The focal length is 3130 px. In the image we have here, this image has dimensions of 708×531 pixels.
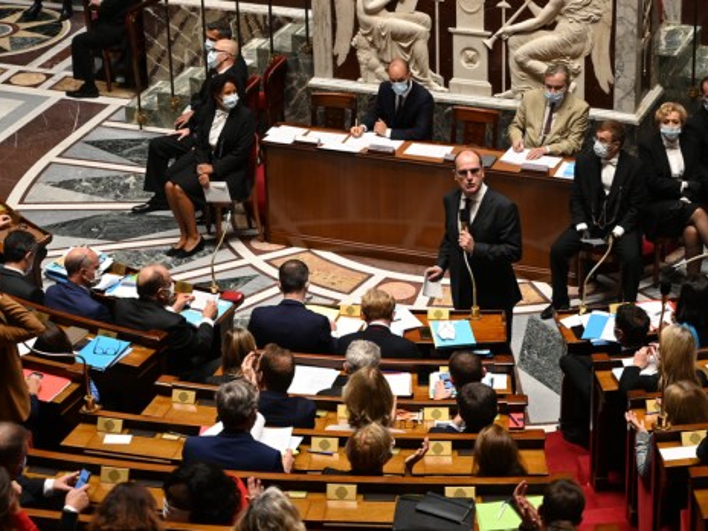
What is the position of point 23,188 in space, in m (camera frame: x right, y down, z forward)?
(-2.65, -0.62, 25.11)

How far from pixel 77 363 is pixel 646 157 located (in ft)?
20.3

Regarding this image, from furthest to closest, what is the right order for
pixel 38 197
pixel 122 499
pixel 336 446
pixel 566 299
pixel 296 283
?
pixel 38 197 → pixel 566 299 → pixel 296 283 → pixel 336 446 → pixel 122 499

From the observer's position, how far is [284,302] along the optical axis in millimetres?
17016

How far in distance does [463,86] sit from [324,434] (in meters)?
9.30

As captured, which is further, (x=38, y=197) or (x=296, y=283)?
(x=38, y=197)

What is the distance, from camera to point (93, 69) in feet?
95.5

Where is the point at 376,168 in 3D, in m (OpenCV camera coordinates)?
(0.16, -0.68, 22.03)

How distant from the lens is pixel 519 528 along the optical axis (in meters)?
12.2

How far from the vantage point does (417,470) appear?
544 inches

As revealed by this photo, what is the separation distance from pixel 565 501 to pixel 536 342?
329 inches

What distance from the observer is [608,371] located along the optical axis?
51.6 ft

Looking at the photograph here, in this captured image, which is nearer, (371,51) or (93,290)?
(93,290)

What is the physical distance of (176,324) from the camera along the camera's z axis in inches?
669

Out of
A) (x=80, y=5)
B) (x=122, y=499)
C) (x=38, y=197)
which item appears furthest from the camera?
(x=80, y=5)

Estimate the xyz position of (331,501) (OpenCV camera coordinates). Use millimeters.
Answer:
(-92, 975, 12937)

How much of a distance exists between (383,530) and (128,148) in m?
14.0

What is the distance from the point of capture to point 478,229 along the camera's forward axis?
18.2 m

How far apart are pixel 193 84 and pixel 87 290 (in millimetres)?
9050

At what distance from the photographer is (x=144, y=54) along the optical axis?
1126 inches

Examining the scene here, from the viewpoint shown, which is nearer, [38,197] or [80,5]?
[38,197]

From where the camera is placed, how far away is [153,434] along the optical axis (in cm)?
1458

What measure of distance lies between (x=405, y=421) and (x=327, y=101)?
9.15m
